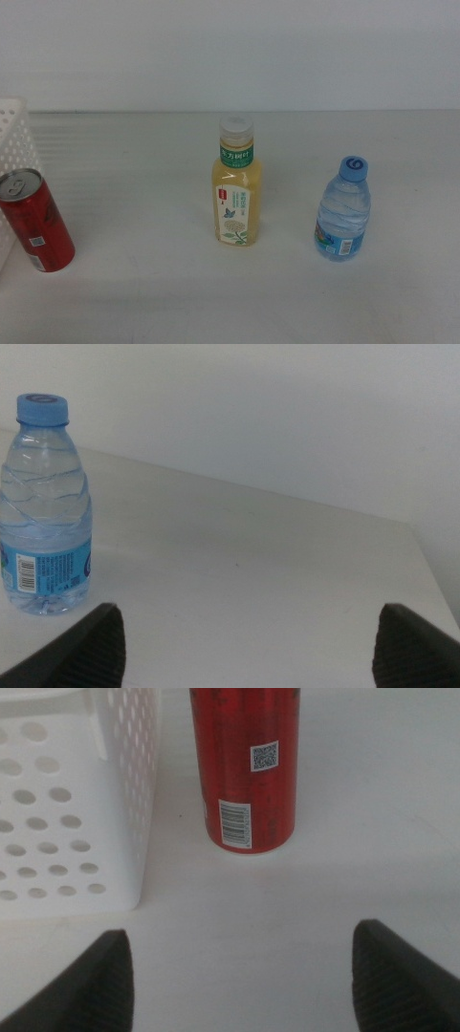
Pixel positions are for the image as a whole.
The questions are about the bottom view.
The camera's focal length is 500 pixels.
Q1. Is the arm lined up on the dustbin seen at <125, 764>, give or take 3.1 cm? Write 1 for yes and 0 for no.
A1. 0

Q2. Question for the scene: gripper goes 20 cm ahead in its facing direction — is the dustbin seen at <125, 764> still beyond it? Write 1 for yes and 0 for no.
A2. 0

